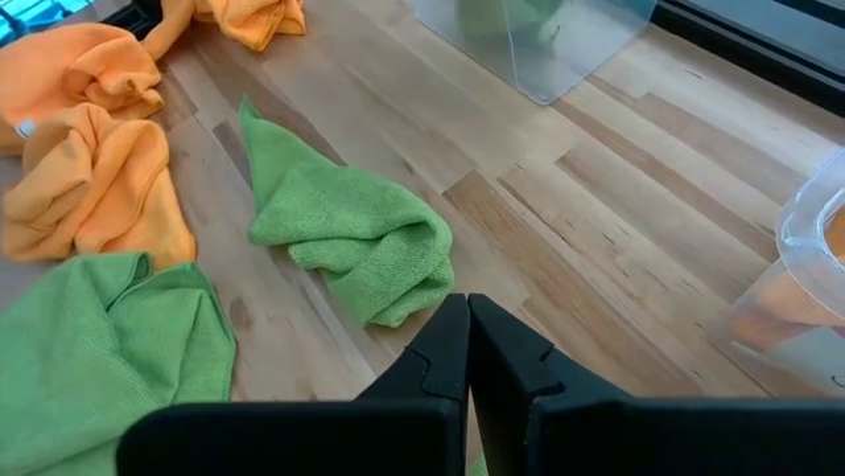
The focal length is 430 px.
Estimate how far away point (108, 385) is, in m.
0.298
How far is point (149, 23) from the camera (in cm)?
57.0
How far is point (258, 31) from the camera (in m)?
0.493
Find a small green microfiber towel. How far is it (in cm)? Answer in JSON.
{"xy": [359, 230], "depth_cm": 33.7}
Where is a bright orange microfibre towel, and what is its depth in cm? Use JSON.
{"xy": [93, 202], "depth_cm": 42.1}
